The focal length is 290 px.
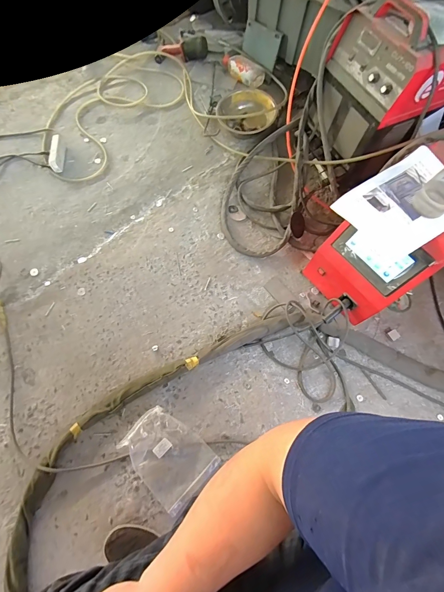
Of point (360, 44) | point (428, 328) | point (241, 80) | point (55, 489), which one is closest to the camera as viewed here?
point (55, 489)

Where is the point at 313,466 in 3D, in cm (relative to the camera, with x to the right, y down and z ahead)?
(7.1, 13.3, 22.9)

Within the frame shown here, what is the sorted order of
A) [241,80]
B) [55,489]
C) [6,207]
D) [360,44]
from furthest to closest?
[241,80] > [6,207] > [360,44] > [55,489]

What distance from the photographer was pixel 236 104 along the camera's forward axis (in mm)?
1329

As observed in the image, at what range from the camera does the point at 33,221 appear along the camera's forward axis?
114.9 cm

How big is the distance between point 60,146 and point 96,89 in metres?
0.44

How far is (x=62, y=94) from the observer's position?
1412 mm

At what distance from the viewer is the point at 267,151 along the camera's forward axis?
1.30m

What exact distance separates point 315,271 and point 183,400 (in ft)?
1.90

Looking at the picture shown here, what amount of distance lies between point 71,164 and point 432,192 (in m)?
1.31

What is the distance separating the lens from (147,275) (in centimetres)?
102.7

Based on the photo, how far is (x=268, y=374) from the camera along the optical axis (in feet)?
2.96

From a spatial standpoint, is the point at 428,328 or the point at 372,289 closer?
the point at 372,289

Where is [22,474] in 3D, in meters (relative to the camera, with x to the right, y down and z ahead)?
(-0.534, 0.478, 0.782)

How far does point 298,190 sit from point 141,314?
732mm

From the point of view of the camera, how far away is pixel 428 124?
3.324 feet

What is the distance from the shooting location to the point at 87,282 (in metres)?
1.02

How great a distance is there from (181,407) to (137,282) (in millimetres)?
441

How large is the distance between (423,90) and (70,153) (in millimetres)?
1305

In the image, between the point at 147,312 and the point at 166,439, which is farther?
the point at 147,312

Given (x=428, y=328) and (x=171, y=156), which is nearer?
(x=428, y=328)

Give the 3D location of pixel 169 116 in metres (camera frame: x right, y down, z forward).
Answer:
(-0.243, -0.830, 1.351)

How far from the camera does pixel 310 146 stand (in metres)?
1.15
